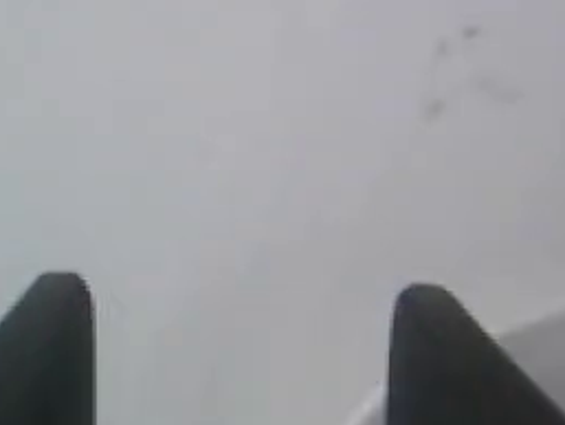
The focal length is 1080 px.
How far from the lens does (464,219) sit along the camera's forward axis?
231 millimetres

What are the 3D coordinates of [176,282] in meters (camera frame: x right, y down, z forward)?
(-0.021, 0.014, 0.220)

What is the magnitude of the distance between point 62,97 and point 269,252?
0.175ft

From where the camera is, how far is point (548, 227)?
0.765 feet

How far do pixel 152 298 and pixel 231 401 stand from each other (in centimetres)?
2.6

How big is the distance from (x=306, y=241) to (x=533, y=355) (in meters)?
0.05

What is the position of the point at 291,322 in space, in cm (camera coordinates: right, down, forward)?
(0.2, 2.2, 22.2)

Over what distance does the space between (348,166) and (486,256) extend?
3.5 centimetres

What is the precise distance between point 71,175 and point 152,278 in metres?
0.03

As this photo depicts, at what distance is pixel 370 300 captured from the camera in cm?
22.5

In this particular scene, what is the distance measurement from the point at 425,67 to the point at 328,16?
0.078ft

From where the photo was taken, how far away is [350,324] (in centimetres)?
22.4

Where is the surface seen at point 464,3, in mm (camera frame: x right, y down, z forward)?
(40, -46, 238)

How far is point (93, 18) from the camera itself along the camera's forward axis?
22.6 centimetres

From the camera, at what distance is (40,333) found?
0.349ft

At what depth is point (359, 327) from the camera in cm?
22.4

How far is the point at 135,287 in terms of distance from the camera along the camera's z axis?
0.22 metres

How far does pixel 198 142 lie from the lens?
0.23 meters
